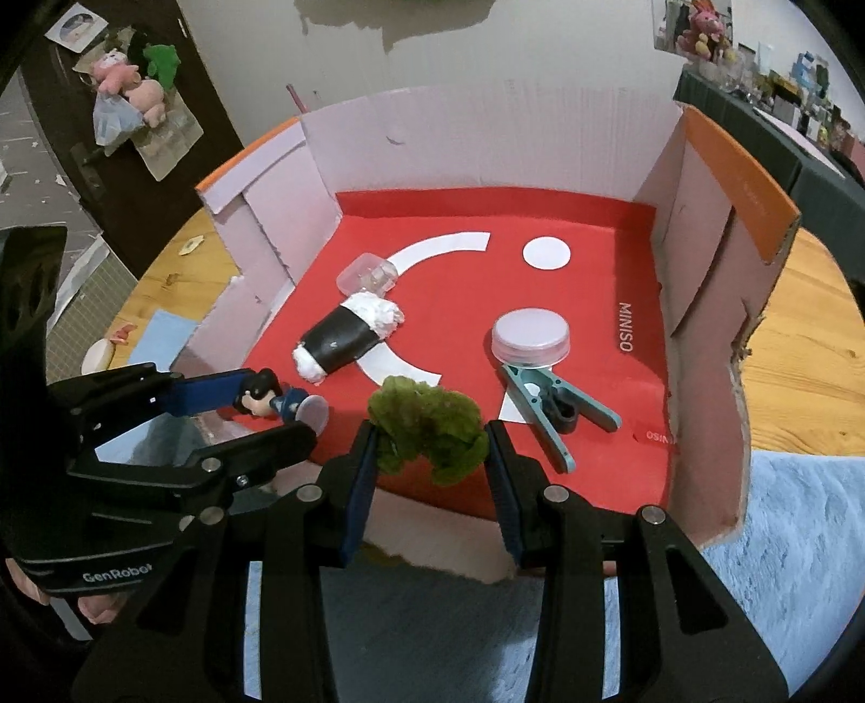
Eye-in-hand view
Would the lens need a longer focus distance for the round white lid than for the green leafy toy?
=> yes
Copying the photo's arrangement of the black-and-white sushi roll and the round white lid onto a shelf, which side would the round white lid occupy, left or right?
=> right
